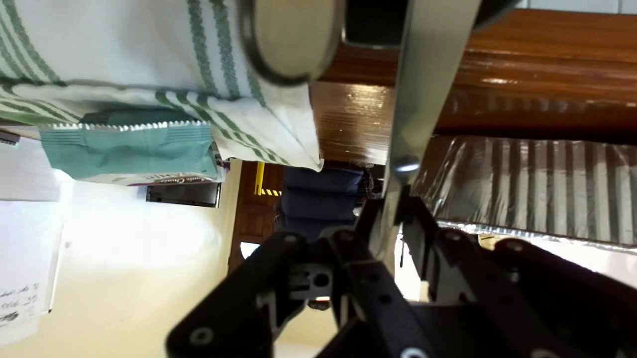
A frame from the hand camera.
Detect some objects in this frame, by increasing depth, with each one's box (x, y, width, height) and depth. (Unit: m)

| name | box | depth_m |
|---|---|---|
| white green striped towel | [0, 0, 322, 170] | 0.194 |
| teal snack packet | [40, 110, 182, 76] | 0.211 |
| white paper | [0, 137, 62, 64] | 2.284 |
| white paper | [0, 318, 39, 28] | 2.291 |
| white paper | [0, 201, 62, 140] | 2.305 |

